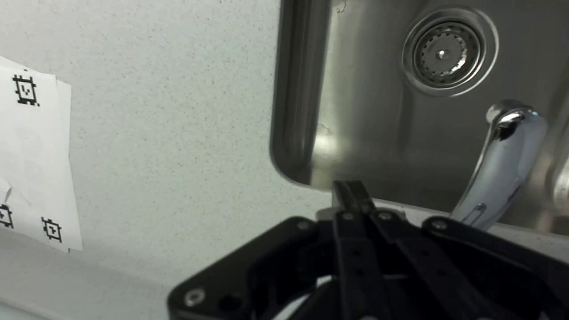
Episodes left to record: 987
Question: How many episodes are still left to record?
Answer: There are 987 episodes left to record.

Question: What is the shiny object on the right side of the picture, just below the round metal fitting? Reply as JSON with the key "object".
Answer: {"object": "faucet"}

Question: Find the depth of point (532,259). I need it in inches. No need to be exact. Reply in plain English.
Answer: The depth at point (532,259) is 4 inches.

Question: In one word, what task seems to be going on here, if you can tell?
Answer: Unclear

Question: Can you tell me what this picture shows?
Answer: A black gripper reaches over a pale speckled countertop beside a stainless steel sink with a chrome faucet, with white paper bearing black printed markers on the left.

